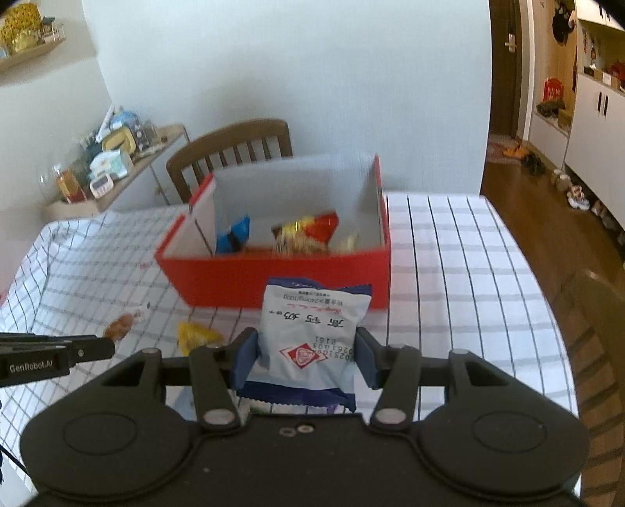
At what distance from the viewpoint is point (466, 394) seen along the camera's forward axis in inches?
2.36

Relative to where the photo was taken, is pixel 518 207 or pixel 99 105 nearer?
pixel 99 105

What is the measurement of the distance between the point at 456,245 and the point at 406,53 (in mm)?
843

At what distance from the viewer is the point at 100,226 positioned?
660mm

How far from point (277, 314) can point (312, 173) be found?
35.4 centimetres

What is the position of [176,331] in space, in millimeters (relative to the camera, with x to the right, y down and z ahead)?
(-186, 95, 379)

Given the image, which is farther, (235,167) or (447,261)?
(235,167)

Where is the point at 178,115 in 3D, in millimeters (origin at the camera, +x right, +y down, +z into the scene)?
(-564, -659, 1068)

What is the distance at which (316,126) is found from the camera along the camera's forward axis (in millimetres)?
1074

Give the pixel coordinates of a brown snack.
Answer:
[119, 326]

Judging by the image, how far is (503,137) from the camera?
2.205 m

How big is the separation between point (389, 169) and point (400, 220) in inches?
32.06

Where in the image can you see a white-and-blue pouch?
[313, 335]

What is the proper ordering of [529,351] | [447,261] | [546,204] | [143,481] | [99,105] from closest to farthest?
[143,481] < [529,351] < [447,261] < [99,105] < [546,204]

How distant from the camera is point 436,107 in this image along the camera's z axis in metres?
0.928

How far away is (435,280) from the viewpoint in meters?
0.364

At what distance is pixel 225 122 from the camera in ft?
3.583

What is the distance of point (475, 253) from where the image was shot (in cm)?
38.4

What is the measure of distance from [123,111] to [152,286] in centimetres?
112.1
